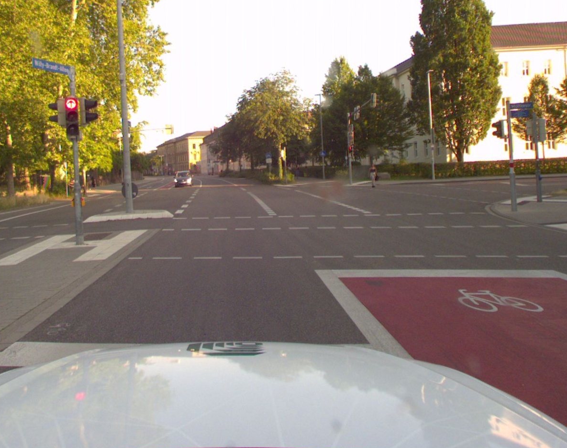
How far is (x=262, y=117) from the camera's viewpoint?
4207cm

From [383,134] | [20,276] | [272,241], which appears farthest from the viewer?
[383,134]

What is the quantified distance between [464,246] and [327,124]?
39.7m

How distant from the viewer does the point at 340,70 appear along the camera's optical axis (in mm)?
55022

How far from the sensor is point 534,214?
1492 centimetres

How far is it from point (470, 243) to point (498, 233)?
6.35 ft

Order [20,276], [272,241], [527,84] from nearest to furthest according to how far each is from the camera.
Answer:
1. [20,276]
2. [272,241]
3. [527,84]

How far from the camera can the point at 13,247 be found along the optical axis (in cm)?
994

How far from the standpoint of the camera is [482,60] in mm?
39027

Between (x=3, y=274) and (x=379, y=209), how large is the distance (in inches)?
514

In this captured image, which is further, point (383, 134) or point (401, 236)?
point (383, 134)

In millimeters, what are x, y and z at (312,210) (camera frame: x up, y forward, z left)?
(523, 17118, -924)

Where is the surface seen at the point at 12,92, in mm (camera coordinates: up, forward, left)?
(6933, 22782, 14769)

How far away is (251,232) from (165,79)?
33.3m

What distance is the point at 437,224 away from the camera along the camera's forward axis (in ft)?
42.7

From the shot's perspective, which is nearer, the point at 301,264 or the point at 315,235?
the point at 301,264

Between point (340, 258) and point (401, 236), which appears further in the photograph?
point (401, 236)

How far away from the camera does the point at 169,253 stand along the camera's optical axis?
28.0ft

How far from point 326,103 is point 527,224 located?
44.0 meters

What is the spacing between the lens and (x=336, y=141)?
50286 millimetres

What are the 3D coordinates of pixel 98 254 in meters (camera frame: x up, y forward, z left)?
(-0.57, 8.39, 3.48)

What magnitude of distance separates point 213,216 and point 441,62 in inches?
1254

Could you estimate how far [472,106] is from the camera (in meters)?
40.0
